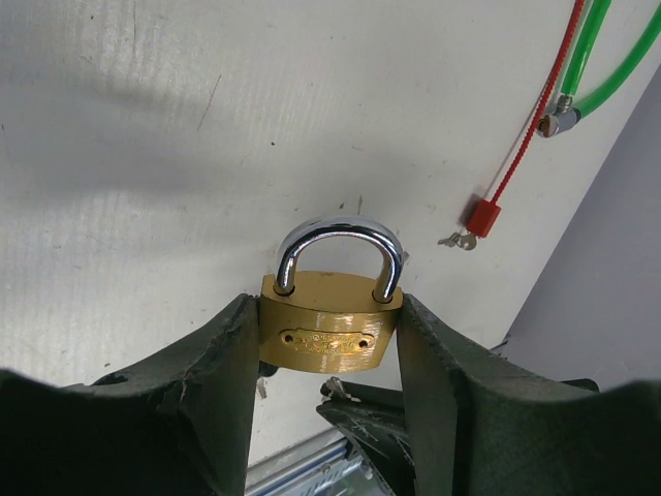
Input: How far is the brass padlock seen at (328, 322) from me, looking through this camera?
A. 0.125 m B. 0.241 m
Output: A
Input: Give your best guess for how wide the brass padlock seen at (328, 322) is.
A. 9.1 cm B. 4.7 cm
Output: B
